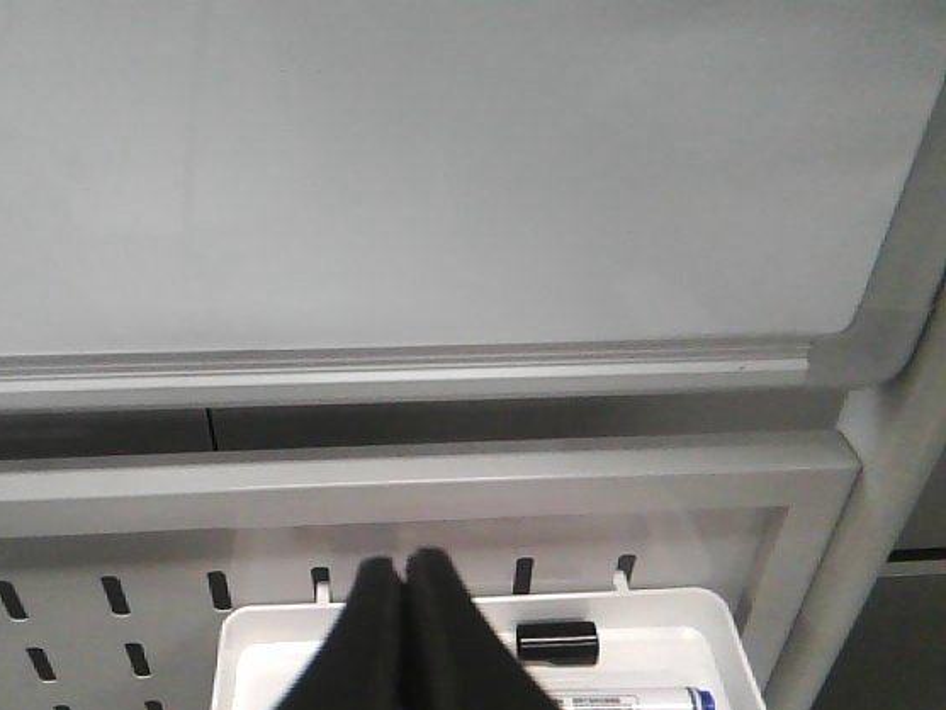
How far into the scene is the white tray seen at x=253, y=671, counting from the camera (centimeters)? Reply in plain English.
The estimated depth of the white tray seen at x=253, y=671 from the camera is 32.4 centimeters.
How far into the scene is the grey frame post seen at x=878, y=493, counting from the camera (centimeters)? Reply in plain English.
The estimated depth of the grey frame post seen at x=878, y=493 from the camera is 29.1 centimeters.
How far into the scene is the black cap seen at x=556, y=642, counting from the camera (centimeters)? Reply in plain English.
The estimated depth of the black cap seen at x=556, y=642 from the camera is 33.3 centimeters.
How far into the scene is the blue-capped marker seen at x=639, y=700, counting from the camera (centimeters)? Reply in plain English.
The estimated depth of the blue-capped marker seen at x=639, y=700 from the camera is 31.3 centimeters.
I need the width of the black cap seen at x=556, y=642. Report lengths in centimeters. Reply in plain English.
In reality, the black cap seen at x=556, y=642 is 1.8 centimeters wide.
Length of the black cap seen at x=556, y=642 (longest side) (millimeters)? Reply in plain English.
The longest visible dimension of the black cap seen at x=556, y=642 is 33 millimeters.
